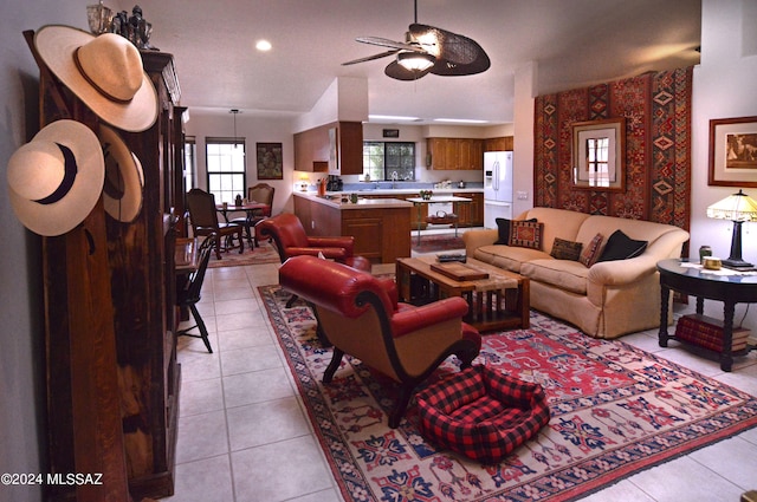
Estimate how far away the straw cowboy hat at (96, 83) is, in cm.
132.1
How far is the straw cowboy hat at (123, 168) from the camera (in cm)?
158.7
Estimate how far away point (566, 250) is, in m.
4.83
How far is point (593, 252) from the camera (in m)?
4.52
